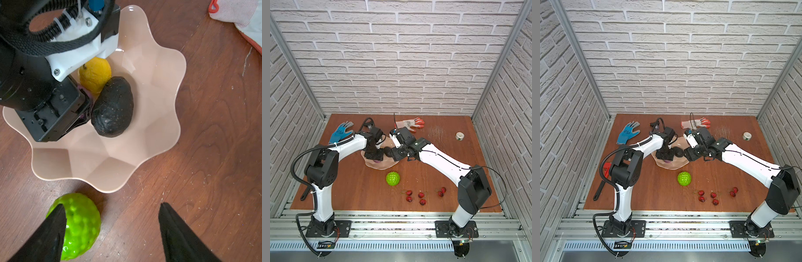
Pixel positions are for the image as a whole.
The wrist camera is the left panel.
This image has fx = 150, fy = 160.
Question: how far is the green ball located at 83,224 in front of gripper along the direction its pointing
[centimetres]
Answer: About 5.4 cm

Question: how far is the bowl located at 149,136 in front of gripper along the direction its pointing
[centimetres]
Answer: About 12.7 cm

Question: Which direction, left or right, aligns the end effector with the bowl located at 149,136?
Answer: Right

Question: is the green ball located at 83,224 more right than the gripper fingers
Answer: No

